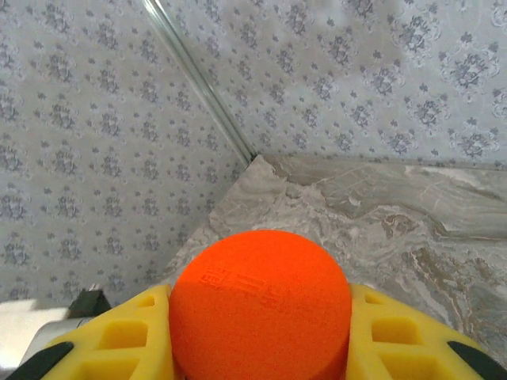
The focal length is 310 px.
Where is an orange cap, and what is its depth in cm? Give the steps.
Pixel: (261, 304)
Edges: (169, 305), (351, 305)
Apparent span = 351 - 169 = 182 px
Real span ≈ 4.7 cm
Depth = focal length * real span / apparent span = 310 * 4.7 / 182 = 8.0 cm
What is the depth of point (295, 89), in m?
0.623
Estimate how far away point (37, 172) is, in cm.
56.5
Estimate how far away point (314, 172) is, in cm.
68.2
